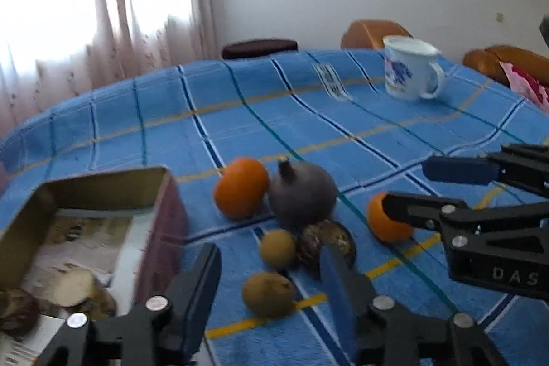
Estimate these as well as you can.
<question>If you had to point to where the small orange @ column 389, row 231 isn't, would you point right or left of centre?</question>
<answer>left</answer>
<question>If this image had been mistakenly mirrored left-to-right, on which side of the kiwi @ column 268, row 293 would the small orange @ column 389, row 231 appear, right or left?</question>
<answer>left</answer>
